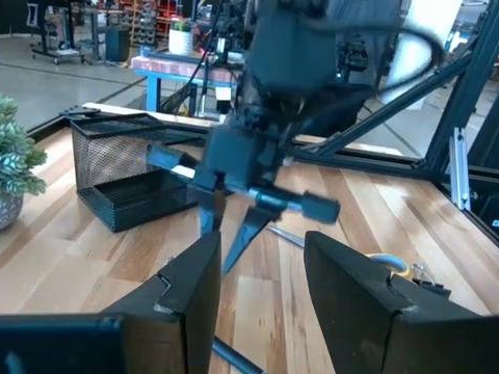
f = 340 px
(1) Determine how far the end effector tips are from the black organizer at pixel 128,190.
Solution: approximately 365 mm
